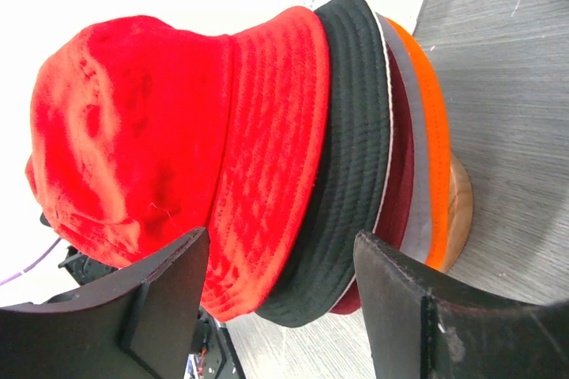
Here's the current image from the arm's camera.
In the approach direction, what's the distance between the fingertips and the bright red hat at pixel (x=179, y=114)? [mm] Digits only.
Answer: 63
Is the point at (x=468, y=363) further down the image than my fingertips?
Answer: yes
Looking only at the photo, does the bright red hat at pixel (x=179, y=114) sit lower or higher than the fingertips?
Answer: higher
